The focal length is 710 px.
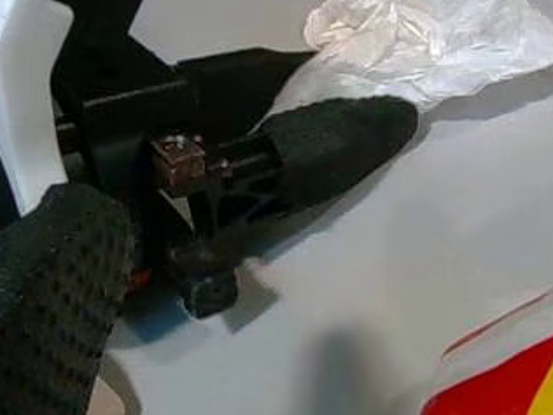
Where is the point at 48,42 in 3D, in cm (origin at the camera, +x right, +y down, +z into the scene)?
(-4.3, -3.1, 13.4)

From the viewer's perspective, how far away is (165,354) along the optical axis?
17.3cm

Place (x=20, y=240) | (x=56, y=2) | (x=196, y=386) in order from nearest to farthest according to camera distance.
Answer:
(x=20, y=240) < (x=56, y=2) < (x=196, y=386)

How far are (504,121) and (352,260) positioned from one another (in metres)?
0.063

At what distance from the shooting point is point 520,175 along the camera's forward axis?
18.2 centimetres

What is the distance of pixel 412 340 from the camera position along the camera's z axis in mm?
157

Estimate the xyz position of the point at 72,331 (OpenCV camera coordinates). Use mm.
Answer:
(-23, 14, 82)

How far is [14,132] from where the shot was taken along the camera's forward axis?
0.457 ft

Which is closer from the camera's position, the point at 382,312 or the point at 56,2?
the point at 56,2

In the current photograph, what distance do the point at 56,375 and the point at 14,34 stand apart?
0.251 ft

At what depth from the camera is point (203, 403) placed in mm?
160

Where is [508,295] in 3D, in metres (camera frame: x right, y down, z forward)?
(0.052, 0.020, 0.158)

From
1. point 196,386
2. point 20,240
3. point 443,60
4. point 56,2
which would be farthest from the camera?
point 443,60

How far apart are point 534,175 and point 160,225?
97 millimetres

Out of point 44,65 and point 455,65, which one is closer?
point 44,65

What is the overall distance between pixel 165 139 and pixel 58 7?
39mm

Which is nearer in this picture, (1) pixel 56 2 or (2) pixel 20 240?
(2) pixel 20 240

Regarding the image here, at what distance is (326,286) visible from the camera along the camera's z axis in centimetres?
17.4

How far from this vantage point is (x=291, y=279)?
0.587ft

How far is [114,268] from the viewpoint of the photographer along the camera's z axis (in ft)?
0.314

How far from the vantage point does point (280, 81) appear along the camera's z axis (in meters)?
0.212

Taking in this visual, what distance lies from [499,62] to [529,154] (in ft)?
0.104

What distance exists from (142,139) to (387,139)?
71mm
